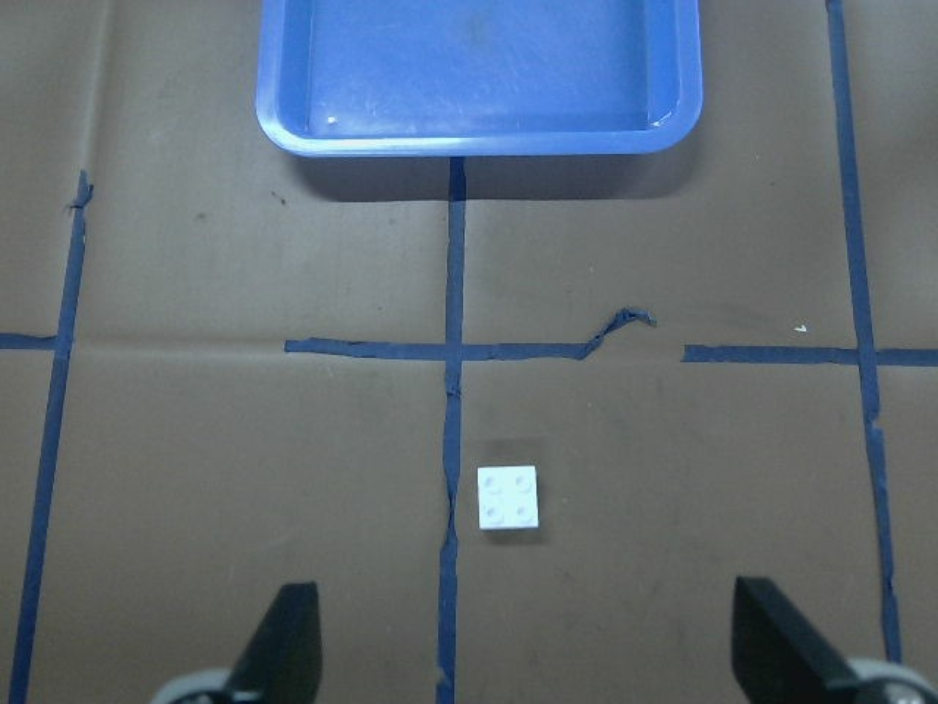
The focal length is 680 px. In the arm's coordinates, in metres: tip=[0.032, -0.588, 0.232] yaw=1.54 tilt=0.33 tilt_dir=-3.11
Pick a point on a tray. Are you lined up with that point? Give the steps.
Tray: pixel (359, 77)
Going straight down, the gripper lands at: (506, 541)
Gap right in the image ~ -0.085 m
Gap up in the image ~ 0.292 m
Image right, in the arm's axes = (cos(yaw), sin(yaw)) = (cos(1.54), sin(1.54)) = (0.031, 1.000)
Image up, in the arm's axes = (-sin(yaw), cos(yaw)) = (-1.000, 0.031)
Move = gap right * image right + gap up * image up = -0.085 * (0.031, 1.000) + 0.292 * (-1.000, 0.031) = (-0.295, -0.076) m
New position = tip + move = (0.032, -0.588) + (-0.295, -0.076) = (-0.263, -0.664) m
Length of the move = sqrt((-0.295)**2 + (-0.076)**2) = 0.305 m
Lined up (within 0.02 m)? 0.305 >= 0.02, so no
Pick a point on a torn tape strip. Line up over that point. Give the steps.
Torn tape strip: pixel (76, 248)
Going straight down, the gripper lands at: (506, 541)
Gap right in the image ~ -0.264 m
Gap up in the image ~ 0.183 m
Image right, in the arm's axes = (cos(yaw), sin(yaw)) = (cos(1.54), sin(1.54)) = (0.031, 1.000)
Image up, in the arm's axes = (-sin(yaw), cos(yaw)) = (-1.000, 0.031)
Move = gap right * image right + gap up * image up = -0.264 * (0.031, 1.000) + 0.183 * (-1.000, 0.031) = (-0.191, -0.258) m
New position = tip + move = (0.032, -0.588) + (-0.191, -0.258) = (-0.159, -0.846) m
Length of the move = sqrt((-0.191)**2 + (-0.258)**2) = 0.321 m
Lined up before moving (within 0.02 m)? 0.321 >= 0.02, so no
